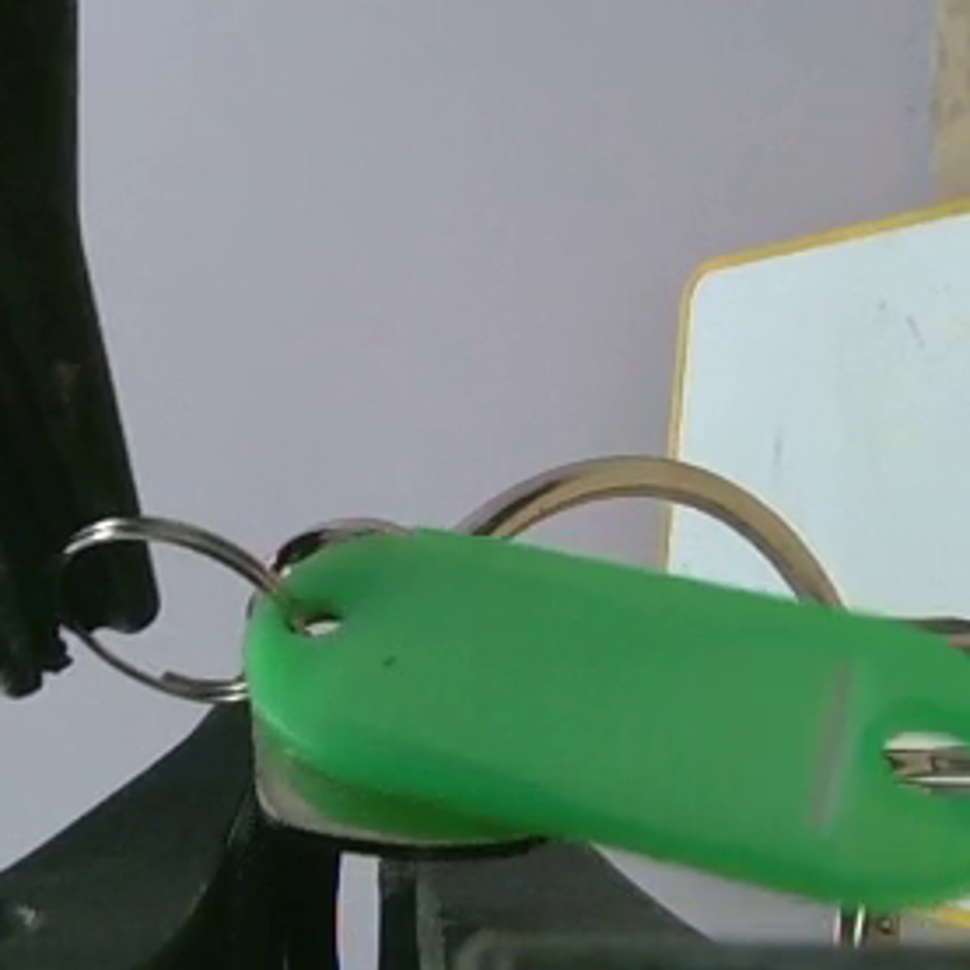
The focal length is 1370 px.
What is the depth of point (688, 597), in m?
0.090
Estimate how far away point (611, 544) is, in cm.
73.5
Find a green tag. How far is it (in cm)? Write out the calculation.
Location: (523, 688)
Edges: (620, 844), (673, 580)
Size in the image = √((673 − 620)² + (844 − 580)²) = 269 px
True size ≈ 1.8 cm
Depth = focal length × true size ÷ size in the image = 1370 × 1.8 ÷ 269 = 9.2 cm
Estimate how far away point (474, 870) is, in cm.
8.4
